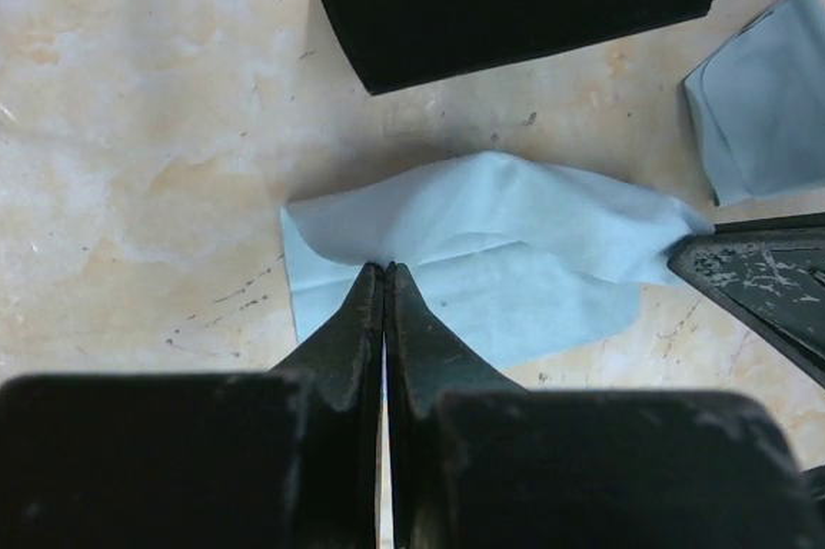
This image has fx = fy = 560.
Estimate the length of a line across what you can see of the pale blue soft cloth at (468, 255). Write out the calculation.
Physical size ~ 12.5 cm
Edge pixels: (284, 230), (669, 283)
Apparent size = sqrt((669 - 284)**2 + (283 - 230)**2) = 389 px
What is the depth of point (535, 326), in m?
0.211
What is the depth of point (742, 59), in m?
0.213
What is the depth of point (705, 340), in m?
0.242
